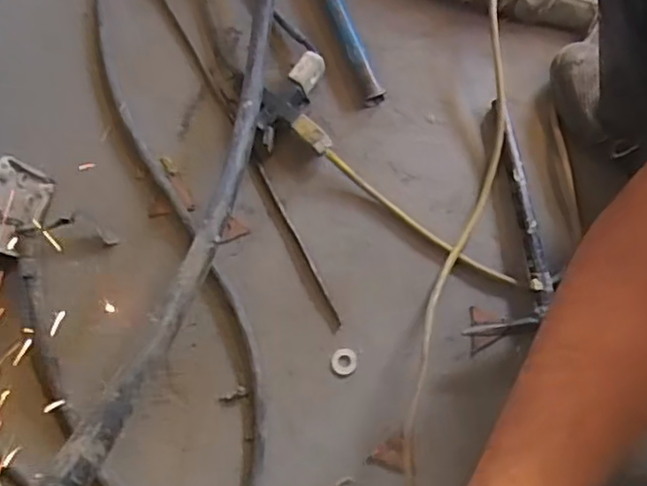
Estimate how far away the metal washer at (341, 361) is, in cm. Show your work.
Opposite edges: (343, 348), (343, 377)
Physical size ≈ 2.8 cm
Size in the image = 377 - 348 = 29 px
Focal length ≈ 620 px
Depth = focal length * physical size / size in the image = 620 * 2.8 / 29 = 59.9 cm
